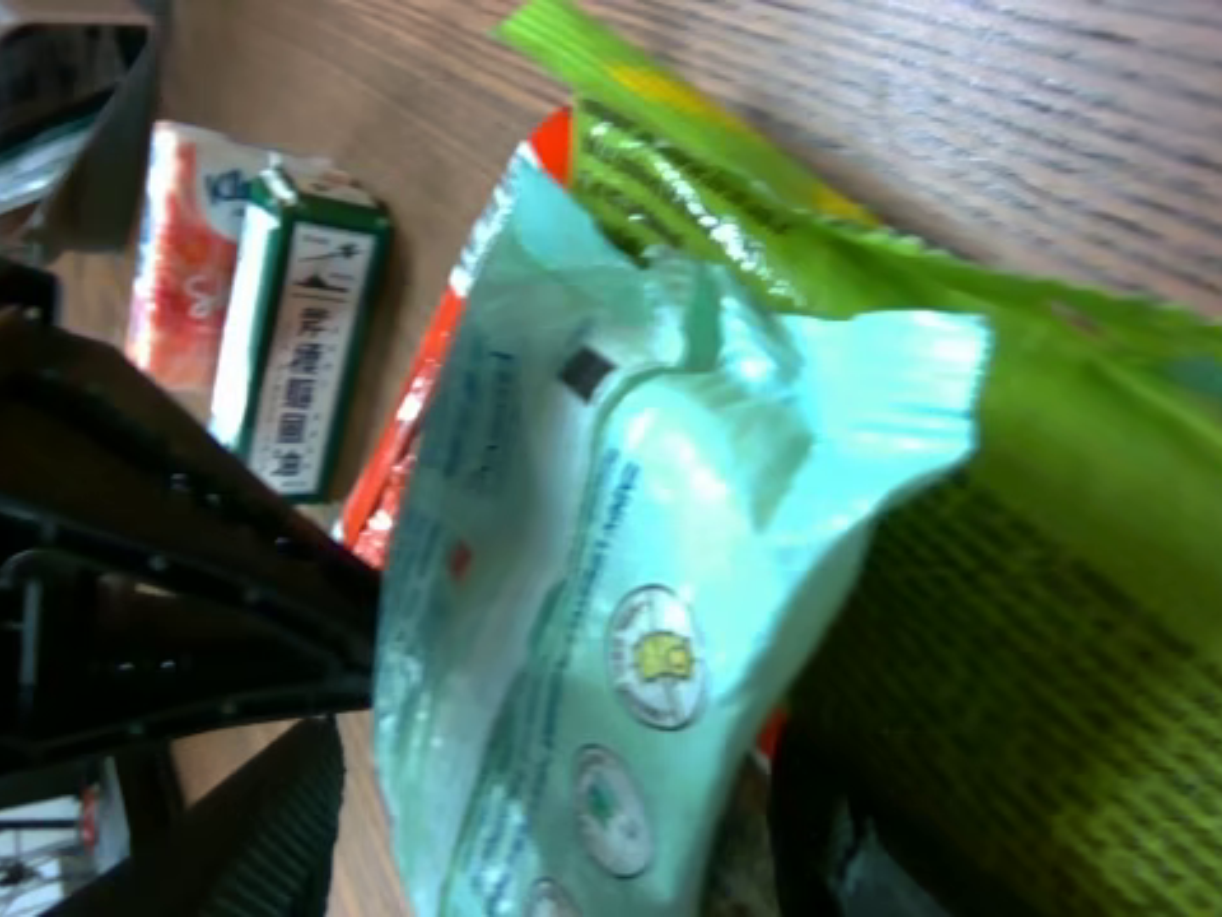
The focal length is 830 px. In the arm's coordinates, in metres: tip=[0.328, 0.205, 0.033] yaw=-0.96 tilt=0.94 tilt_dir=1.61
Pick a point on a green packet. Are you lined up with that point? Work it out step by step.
Green packet: pixel (1085, 686)
Spot straight below the gripper: (553, 759)
Error right in the picture ≈ 0.047 m
Error up in the picture ≈ 0.013 m
Picture right, in the arm's axes = (cos(yaw), sin(yaw)) = (cos(-0.96), sin(-0.96)) = (0.574, -0.819)
Picture up, in the arm's axes = (-sin(yaw), cos(yaw)) = (0.819, 0.574)
Move = error right × picture right + error up × picture up = 0.047 × (0.574, -0.819) + 0.013 × (0.819, 0.574) = (0.038, -0.031) m
Target = tip + move = (0.328, 0.205) + (0.038, -0.031) = (0.366, 0.174) m
Distance to move = √(0.038² + (-0.031)²) = 0.049 m
Lined up (within 0.02 m)? 0.049 ≥ 0.02, so no
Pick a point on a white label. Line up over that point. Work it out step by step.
White label: pixel (327, 271)
Spot straight below the gripper: (553, 759)
Error right in the picture ≈ -0.138 m
Error up in the picture ≈ 0.088 m
Picture right, in the arm's axes = (cos(yaw), sin(yaw)) = (cos(-0.96), sin(-0.96)) = (0.574, -0.819)
Picture up, in the arm's axes = (-sin(yaw), cos(yaw)) = (0.819, 0.574)
Move = error right × picture right + error up × picture up = -0.138 × (0.574, -0.819) + 0.088 × (0.819, 0.574) = (-0.007, 0.164) m
Target = tip + move = (0.328, 0.205) + (-0.007, 0.164) = (0.321, 0.369) m
Distance to move = √((-0.007)² + 0.164²) = 0.164 m
Lined up already (within 0.02 m)? 0.164 ≥ 0.02, so no
